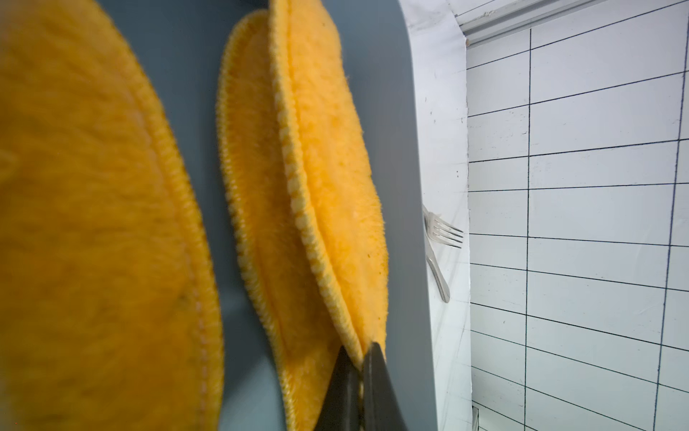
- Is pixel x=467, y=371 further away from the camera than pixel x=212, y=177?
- yes
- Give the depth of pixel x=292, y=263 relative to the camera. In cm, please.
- Estimated at 8.0 centimeters.
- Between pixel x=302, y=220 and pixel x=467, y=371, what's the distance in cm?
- 53.1 centimeters
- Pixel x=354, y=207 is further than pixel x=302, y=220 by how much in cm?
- Roughly 2.8 centimeters farther from the camera.
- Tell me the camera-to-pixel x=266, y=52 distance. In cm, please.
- The camera is 7.7 centimeters from pixel x=266, y=52.
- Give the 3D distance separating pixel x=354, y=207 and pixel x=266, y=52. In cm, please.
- Approximately 5.8 centimeters.
